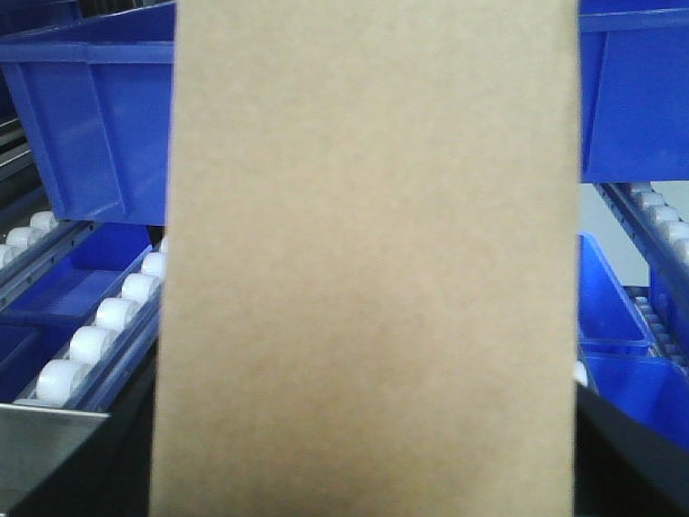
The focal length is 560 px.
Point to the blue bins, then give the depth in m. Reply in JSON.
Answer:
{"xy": [93, 123], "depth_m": 0.488}

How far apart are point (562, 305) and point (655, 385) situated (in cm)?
92.6

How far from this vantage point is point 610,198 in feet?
2.156

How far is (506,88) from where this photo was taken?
7.2 cm

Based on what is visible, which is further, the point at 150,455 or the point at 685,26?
the point at 685,26

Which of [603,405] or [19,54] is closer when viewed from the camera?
[603,405]

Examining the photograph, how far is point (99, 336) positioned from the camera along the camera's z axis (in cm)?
43.1

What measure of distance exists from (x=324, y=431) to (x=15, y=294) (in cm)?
54.8

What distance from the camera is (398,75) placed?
72mm

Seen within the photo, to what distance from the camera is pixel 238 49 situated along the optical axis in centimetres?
7.4

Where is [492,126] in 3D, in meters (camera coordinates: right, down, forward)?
(0.019, -0.017, 0.073)

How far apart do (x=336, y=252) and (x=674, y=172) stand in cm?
58.4

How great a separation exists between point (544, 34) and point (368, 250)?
35mm

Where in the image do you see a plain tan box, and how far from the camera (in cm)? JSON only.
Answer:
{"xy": [368, 260], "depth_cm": 7.4}

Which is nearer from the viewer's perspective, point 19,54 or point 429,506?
point 429,506

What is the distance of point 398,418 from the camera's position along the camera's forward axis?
0.247 feet

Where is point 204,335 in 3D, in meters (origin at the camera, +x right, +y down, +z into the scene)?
(-0.019, 0.011, 0.077)

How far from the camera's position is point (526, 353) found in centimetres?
7.5

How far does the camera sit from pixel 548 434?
0.076m
